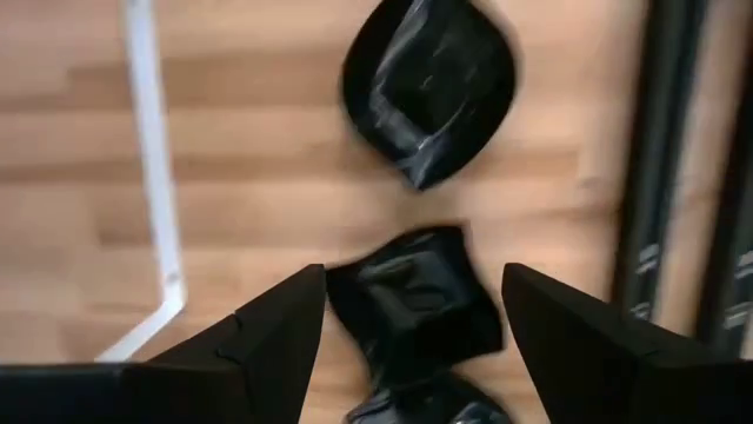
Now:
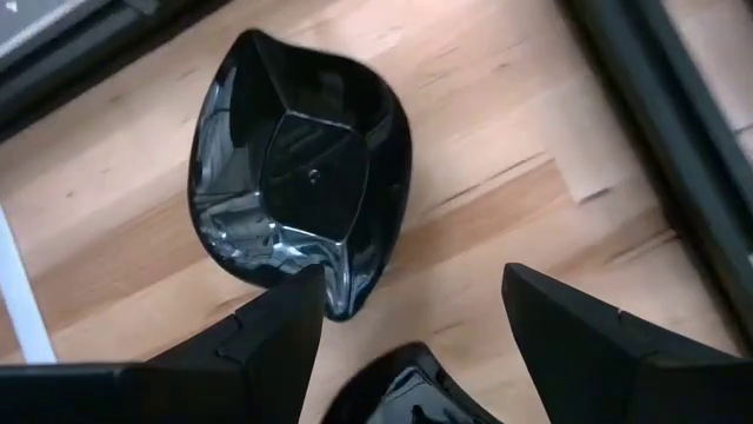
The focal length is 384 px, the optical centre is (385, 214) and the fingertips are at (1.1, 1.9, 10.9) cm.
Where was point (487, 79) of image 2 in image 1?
[574, 76]
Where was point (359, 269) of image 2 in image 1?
[433, 165]
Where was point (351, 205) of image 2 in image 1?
[446, 115]
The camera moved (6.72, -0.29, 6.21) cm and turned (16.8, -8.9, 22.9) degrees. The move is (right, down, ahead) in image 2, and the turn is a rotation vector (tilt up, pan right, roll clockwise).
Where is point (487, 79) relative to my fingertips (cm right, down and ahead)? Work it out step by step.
Same point in image 1: (574, 76)
Lens distortion: small
Corrected for the turn = (574, 76) rotated by (-16.8, 8.9, -22.9) degrees = (584, 113)
Disparity in x = 584 - 487 = 97 px
Pixels from centre = 584 - 385 = 199 px
Depth = (focal length * move right - pixels from centre * move ahead) / disparity = (384 * 6.72 - 199 * 6.21) / 97 = (2580.48 - 1235.79) / 97 = 1344.69 / 97 = 13.9 cm
Right of the camera = (x - centre x) * depth / focal length = (487 - 385) * 13.9 / 384 = 3.7 cm
Down from the camera = (y - centre y) * depth / focal length = (79 - 214) * 13.9 / 384 = -4.9 cm
From the fingertips = (right, down, depth) - fingertips = (3.7, -4.9, 13.9) - (1.1, 1.9, 10.9) = (2.6, -6.8, 3.0) cm
If I closed now, would that point be between the fingertips? no
